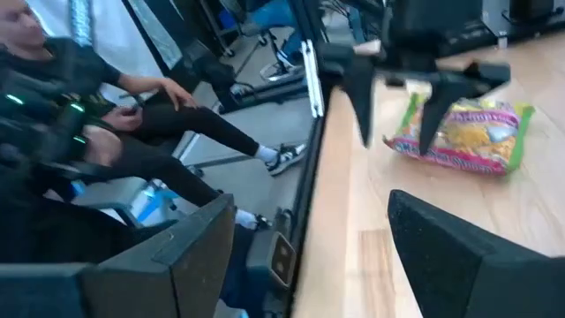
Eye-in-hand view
Projected onto the approach axis, the distance from the fingertips to the packet comes to 19.1 cm.
The left-right offset of the packet with respect to the end effector is 19.7 cm right.
